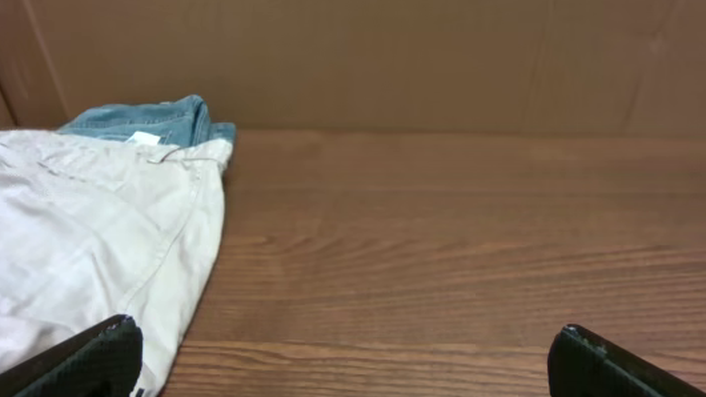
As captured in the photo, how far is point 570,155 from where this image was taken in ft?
1.843

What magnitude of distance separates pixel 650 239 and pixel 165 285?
436 millimetres

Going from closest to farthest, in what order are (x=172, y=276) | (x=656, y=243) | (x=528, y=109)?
(x=172, y=276) → (x=656, y=243) → (x=528, y=109)

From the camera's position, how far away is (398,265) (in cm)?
37.9

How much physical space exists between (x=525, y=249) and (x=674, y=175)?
10.72 inches

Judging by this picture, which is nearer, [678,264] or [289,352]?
[289,352]

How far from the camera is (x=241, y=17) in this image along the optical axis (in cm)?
55.4

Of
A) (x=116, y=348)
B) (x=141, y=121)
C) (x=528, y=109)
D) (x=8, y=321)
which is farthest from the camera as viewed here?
(x=528, y=109)

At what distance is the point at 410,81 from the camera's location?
1.928ft

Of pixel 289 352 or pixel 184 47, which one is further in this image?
pixel 184 47

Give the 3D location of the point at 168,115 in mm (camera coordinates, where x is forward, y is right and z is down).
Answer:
(539, -233, -105)

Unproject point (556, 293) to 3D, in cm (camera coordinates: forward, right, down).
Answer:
(35.1, 16.4, 7.7)

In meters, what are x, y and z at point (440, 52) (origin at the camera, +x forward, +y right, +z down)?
(0.565, 0.115, -0.192)

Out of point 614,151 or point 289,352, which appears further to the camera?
point 614,151

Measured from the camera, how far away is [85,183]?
15.81 inches

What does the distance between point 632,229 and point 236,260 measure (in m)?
0.381

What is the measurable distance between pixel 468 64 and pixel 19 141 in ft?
1.727

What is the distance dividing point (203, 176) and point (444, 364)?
0.290 metres

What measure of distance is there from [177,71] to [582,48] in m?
0.545

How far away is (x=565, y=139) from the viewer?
605 mm

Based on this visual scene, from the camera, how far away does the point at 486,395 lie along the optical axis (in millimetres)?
275

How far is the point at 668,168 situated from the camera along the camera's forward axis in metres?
0.534

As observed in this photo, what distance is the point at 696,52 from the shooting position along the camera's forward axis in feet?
1.807
